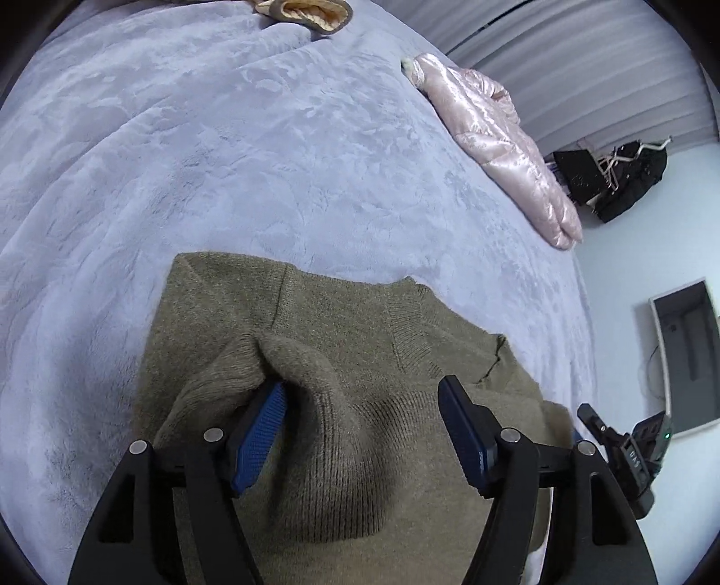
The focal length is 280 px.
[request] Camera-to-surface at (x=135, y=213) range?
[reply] 100 mm
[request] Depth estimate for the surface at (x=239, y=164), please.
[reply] 149 mm
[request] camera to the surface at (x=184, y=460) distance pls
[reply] 55 mm
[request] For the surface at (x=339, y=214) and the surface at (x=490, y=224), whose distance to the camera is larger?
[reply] The surface at (x=490, y=224)
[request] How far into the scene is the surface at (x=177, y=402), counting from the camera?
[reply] 84 mm
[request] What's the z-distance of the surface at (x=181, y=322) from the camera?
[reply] 104 mm
